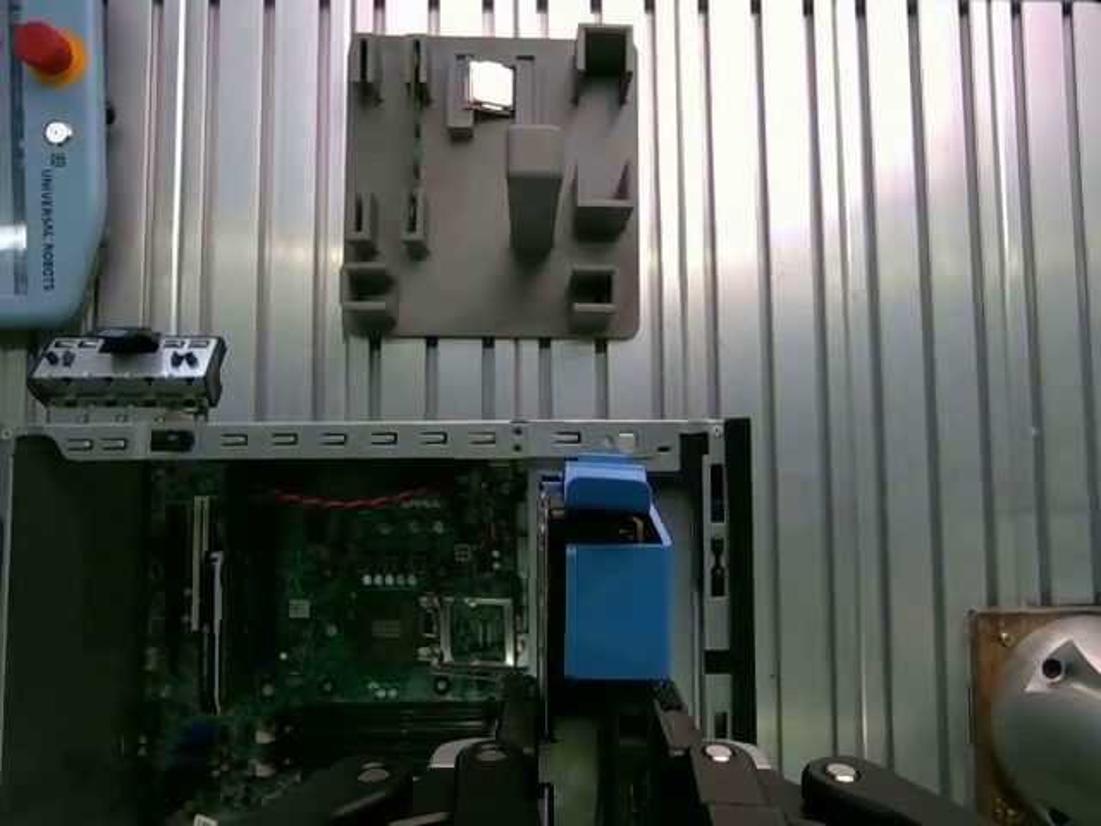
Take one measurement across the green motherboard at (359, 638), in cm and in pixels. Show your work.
Real span ≈ 24.7 cm
Opposite edges: (148, 640), (524, 638)
Span in pixels = √((524 − 148)² + (640 − 638)²) = 376 px
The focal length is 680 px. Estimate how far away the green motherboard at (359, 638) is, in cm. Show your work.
Distance = focal length × real span / span in pixels = 680 × 24.7 / 376 = 44.7 cm
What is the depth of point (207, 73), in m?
0.485
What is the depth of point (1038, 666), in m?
0.447
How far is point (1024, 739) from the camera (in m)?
0.440
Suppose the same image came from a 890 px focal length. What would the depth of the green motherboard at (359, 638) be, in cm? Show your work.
Distance = focal length × real span / span in pixels = 890 × 24.7 / 376 = 58.5 cm
